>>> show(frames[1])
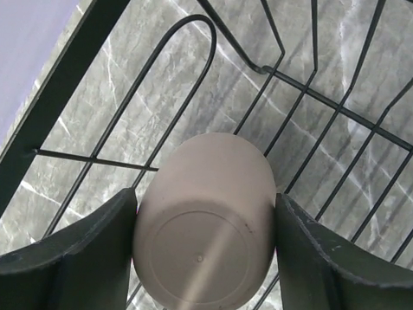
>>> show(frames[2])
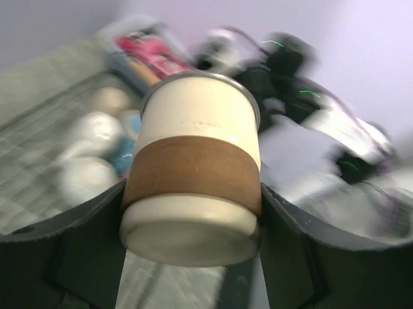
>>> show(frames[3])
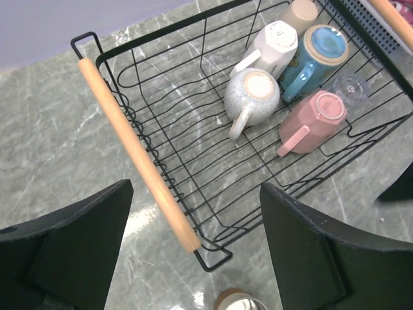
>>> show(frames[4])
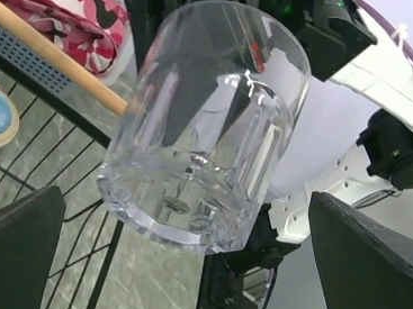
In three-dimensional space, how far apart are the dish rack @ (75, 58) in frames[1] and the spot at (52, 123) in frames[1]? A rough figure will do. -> About 3 cm.
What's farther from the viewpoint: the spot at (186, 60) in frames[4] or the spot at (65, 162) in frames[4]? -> The spot at (65, 162) in frames[4].
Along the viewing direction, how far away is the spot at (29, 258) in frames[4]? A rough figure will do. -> About 12 cm.
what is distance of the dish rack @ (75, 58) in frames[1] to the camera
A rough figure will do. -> About 13 cm.
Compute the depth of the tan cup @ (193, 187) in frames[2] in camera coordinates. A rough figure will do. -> About 10 cm.
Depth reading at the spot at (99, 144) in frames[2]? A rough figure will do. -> About 48 cm.
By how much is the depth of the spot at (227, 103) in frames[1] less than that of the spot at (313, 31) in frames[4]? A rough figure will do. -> 6 cm.
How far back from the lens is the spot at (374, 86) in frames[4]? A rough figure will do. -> About 41 cm.
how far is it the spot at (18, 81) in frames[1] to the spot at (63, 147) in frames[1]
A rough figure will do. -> About 8 cm.
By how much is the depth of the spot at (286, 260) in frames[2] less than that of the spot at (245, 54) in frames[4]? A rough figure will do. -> 9 cm.
